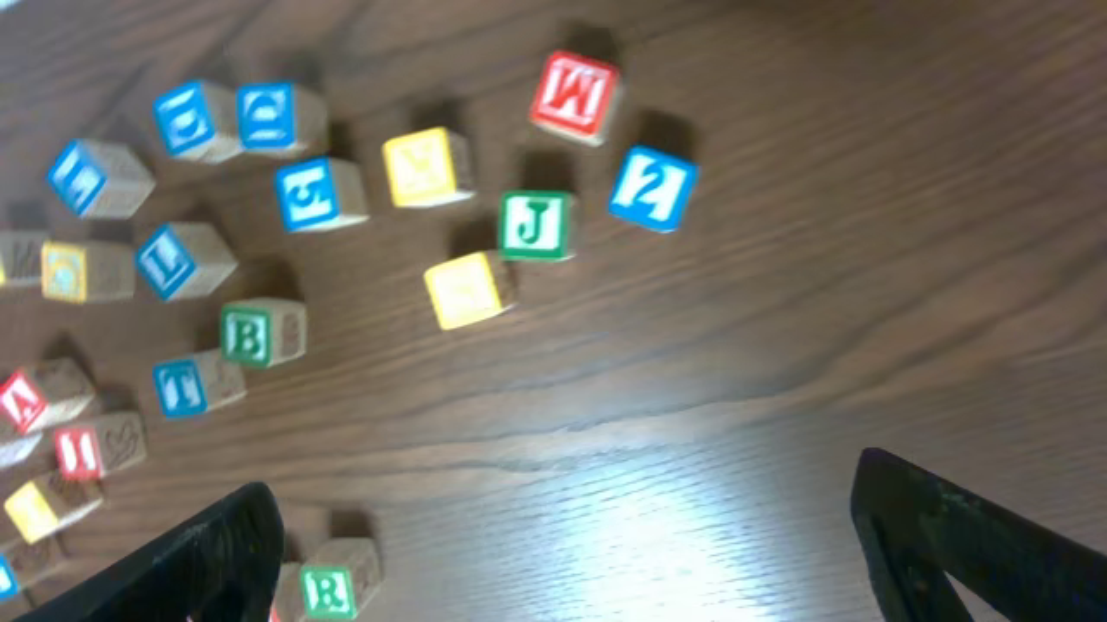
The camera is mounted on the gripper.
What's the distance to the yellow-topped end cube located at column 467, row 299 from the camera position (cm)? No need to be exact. approx. 26 cm
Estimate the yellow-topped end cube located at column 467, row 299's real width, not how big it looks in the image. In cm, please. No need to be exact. approx. 3 cm
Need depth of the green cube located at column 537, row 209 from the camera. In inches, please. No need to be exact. approx. 10 in
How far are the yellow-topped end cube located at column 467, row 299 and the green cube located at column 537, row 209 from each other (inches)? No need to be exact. approx. 2 in
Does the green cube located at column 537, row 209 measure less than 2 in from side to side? yes
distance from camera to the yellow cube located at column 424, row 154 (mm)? approx. 256 mm
